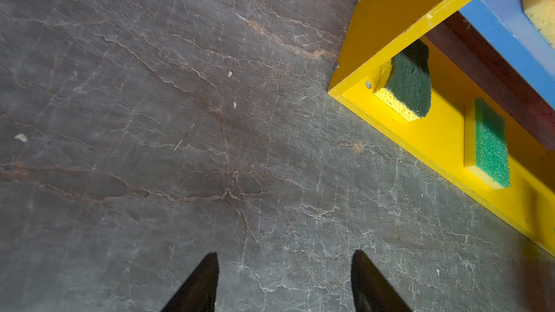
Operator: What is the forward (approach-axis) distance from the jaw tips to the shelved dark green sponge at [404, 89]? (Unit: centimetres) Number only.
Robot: 19.9
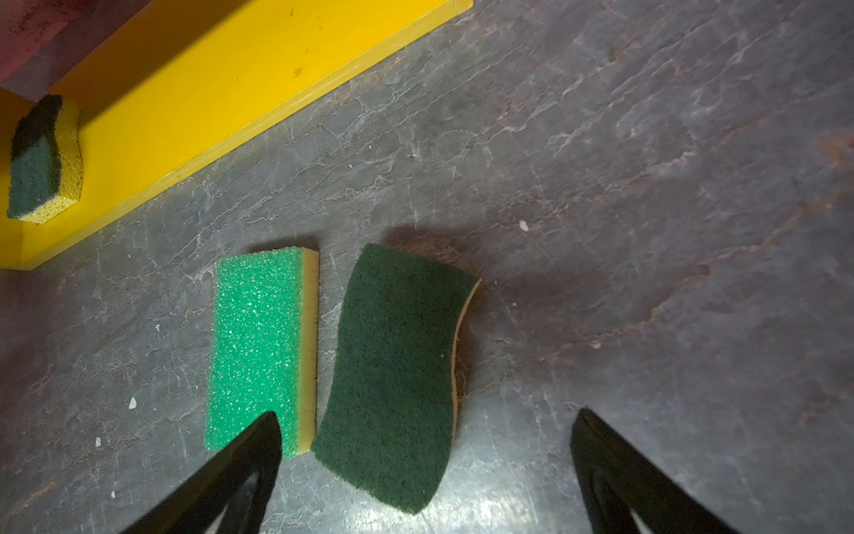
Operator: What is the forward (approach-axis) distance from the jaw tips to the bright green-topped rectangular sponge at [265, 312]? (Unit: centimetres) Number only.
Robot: 9.2
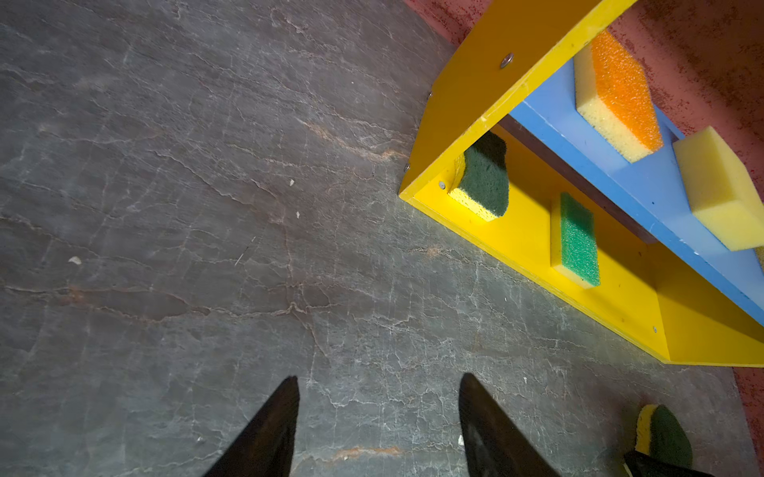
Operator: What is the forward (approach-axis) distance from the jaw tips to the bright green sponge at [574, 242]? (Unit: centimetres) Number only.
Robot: 25.4
